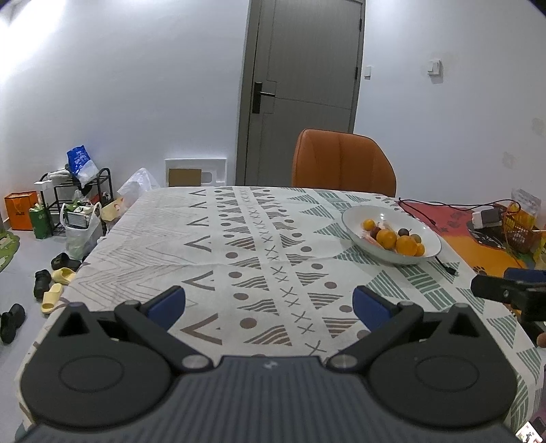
<question>Quick one: depth of pixel column 268, row 349? Reply in plain English.</question>
<answer>Around 23.6 centimetres.</answer>
<question>What's the distance to pixel column 368, row 150 from the camera position? Reply in plain English.</question>
<answer>About 96.8 centimetres from the camera.</answer>
<question>Which is at a greater distance from the camera, pixel column 138, row 94 or pixel column 332, row 228? Reply in plain English.</question>
<answer>Pixel column 138, row 94 is farther.</answer>
<question>Between pixel column 295, row 324 and pixel column 87, row 254, how much farther out is the latter? Reply in plain English.</question>
<answer>About 114.0 centimetres further away.</answer>
<question>Distance, pixel column 240, row 128 to pixel column 295, row 324? Reply in plain English.</question>
<answer>~167.5 centimetres</answer>
<question>Need depth of pixel column 240, row 128 from the camera. Reply in plain English.</question>
<answer>About 171.1 centimetres.</answer>
